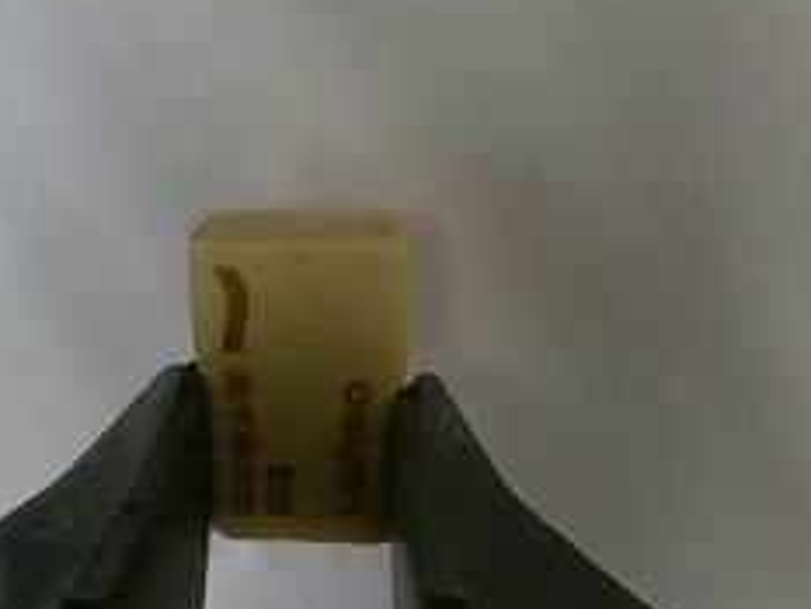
Edge to edge, the tan eraser spans 2.0 cm.
From one end to the other, the tan eraser is roughly 3.4 cm.
The z-distance from the camera to the tan eraser is 13.4 cm.
